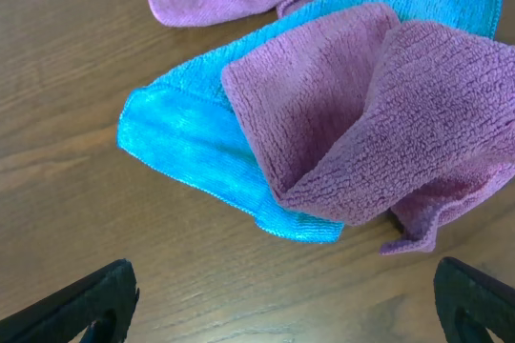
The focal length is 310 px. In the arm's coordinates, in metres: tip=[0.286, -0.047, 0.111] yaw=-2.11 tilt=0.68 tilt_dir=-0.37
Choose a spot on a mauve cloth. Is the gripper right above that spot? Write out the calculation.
Mauve cloth: at (399, 124)
Where the gripper would land: (305, 263)
Gap right in the picture ≈ 0.049 m
Gap up in the picture ≈ 0.066 m
Picture right, in the arm's axes = (cos(yaw), sin(yaw)) = (cos(-2.11), sin(-2.11)) = (-0.513, -0.858)
Picture up, in the arm's axes = (-sin(yaw), cos(yaw)) = (0.858, -0.513)
Move = gap right × picture right + gap up × picture up = 0.049 × (-0.513, -0.858) + 0.066 × (0.858, -0.513) = (0.031, -0.076) m
New position = tip + move = (0.286, -0.047) + (0.031, -0.076) = (0.317, -0.123) m
Length of the move = √(0.031² + (-0.076)²) = 0.082 m
Lined up (within 0.02 m)? 0.082 ≥ 0.02, so no
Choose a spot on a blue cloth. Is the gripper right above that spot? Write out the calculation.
Blue cloth: at (180, 132)
Where the gripper would land: (305, 263)
Gap right in the picture ≈ -0.095 m
Gap up in the picture ≈ 0.097 m
Picture right, in the arm's axes = (cos(yaw), sin(yaw)) = (cos(-2.11), sin(-2.11)) = (-0.513, -0.858)
Picture up, in the arm's axes = (-sin(yaw), cos(yaw)) = (0.858, -0.513)
Move = gap right × picture right + gap up × picture up = -0.095 × (-0.513, -0.858) + 0.097 × (0.858, -0.513) = (0.132, 0.032) m
New position = tip + move = (0.286, -0.047) + (0.132, 0.032) = (0.418, -0.015) m
Length of the move = √(0.132² + 0.032²) = 0.136 m
Lined up (within 0.02 m)? 0.136 ≥ 0.02, so no
